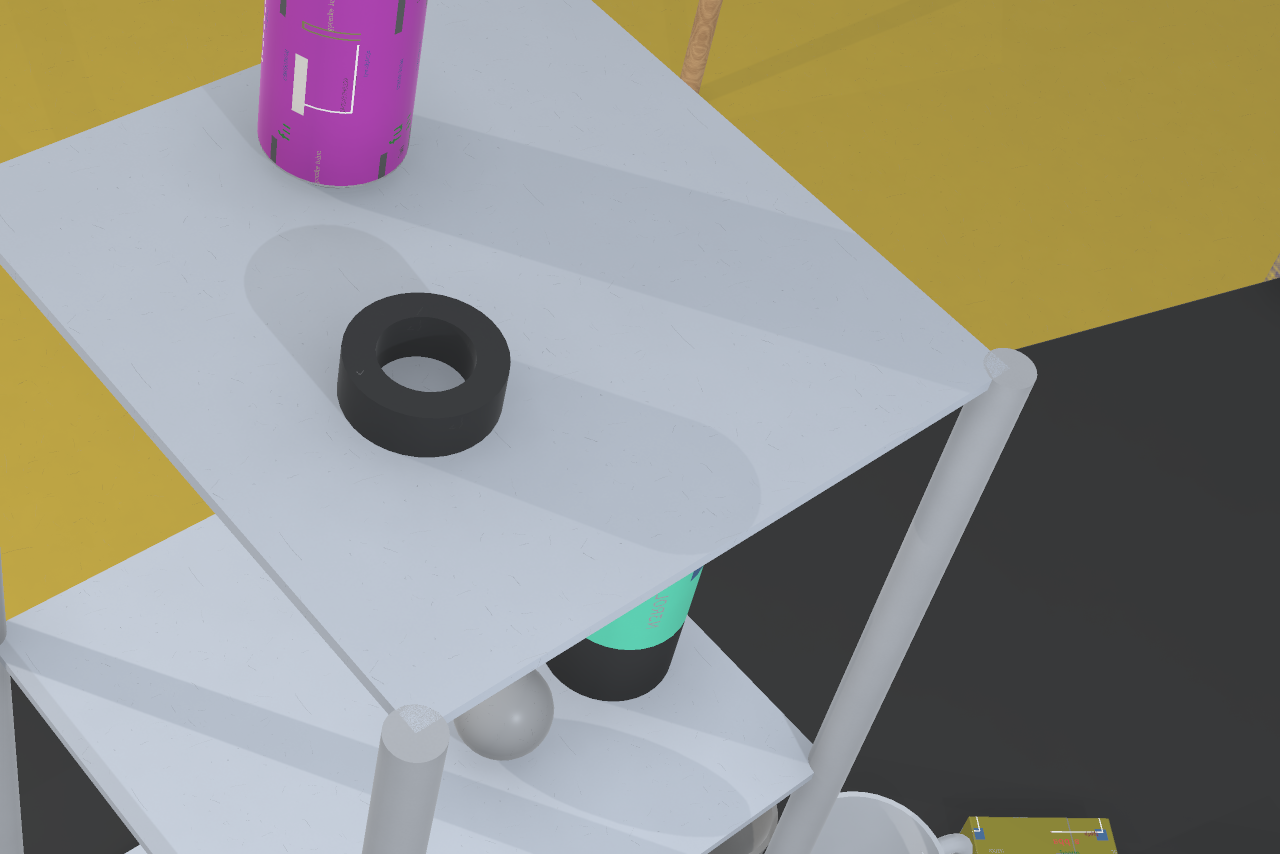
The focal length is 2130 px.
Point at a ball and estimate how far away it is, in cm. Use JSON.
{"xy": [509, 720], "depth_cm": 87.6}
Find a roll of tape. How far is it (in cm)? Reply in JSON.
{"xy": [412, 410], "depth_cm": 65.6}
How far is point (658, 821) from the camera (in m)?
0.900
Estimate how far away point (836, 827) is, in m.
1.145
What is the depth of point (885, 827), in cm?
113.7
